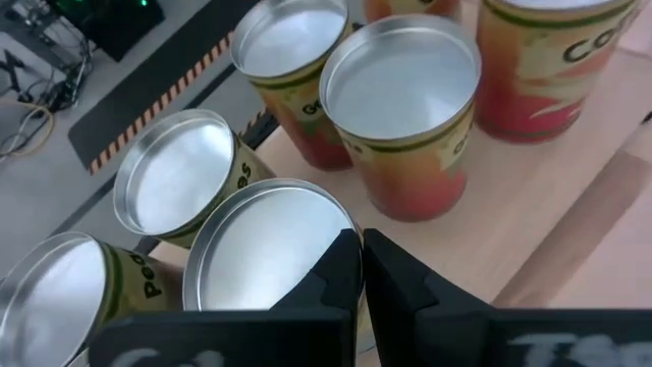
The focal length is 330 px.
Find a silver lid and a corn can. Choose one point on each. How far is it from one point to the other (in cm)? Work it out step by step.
Silver lid: pixel (175, 168), depth ≈ 16.1 cm
Corn can: pixel (401, 74), depth ≈ 14.3 cm
Difference in the image plane ≈ 11.4 cm
Depth difference = 16.1 − 14.3 = 1.8 cm
Distance = √(difference in the image plane² + depth difference²) = √(11.4² + 1.8²) = 11.5 cm
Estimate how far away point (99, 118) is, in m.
1.88
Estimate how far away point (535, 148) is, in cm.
21.3
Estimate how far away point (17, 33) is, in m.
2.01
